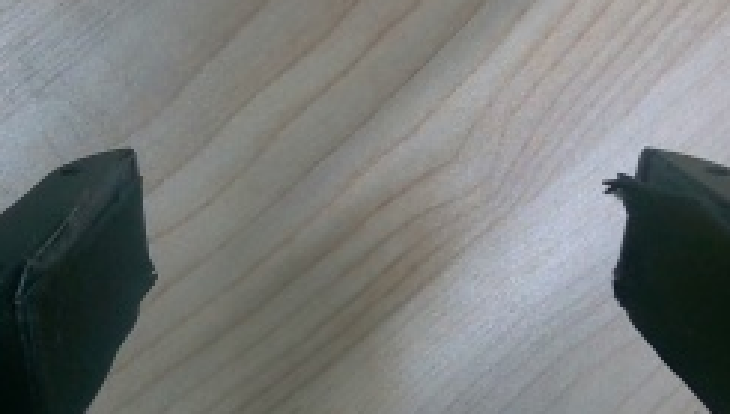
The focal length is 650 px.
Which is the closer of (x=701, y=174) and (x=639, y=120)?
(x=701, y=174)

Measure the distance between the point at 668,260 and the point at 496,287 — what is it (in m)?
0.055

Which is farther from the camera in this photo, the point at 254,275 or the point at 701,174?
the point at 254,275

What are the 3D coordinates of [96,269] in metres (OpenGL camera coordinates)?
(-0.036, -0.008, -0.084)

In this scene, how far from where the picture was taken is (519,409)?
0.477ft

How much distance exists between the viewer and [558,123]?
0.148 meters

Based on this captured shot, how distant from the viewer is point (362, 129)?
0.142 metres

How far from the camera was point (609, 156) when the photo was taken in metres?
0.150

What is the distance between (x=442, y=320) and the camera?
0.143 m

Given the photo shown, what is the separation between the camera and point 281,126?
0.140m

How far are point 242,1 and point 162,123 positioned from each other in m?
0.032

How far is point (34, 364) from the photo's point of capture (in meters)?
0.069

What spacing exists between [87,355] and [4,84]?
78mm

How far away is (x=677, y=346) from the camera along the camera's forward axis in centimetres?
9.2

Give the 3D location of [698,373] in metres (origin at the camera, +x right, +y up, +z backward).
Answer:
(0.045, -0.022, -0.088)

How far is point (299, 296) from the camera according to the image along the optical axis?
0.457 ft

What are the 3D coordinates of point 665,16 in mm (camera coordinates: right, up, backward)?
(70, 45, -153)

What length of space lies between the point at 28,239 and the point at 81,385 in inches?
0.77

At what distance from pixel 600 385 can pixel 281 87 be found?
98 millimetres

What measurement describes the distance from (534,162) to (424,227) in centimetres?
2.9
